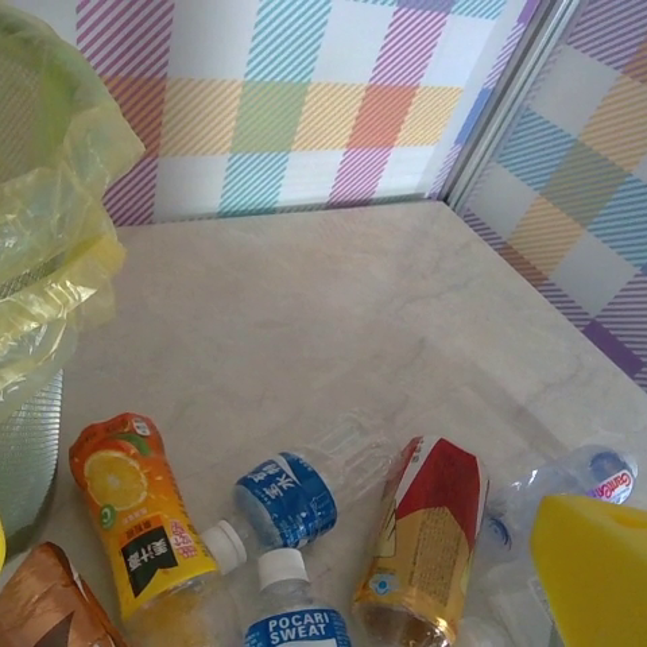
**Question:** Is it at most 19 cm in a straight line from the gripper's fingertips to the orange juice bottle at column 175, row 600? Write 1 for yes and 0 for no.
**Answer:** 0

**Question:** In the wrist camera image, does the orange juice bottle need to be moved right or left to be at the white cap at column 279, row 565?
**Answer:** right

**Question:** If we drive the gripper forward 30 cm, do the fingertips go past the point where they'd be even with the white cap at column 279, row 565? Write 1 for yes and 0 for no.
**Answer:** 1

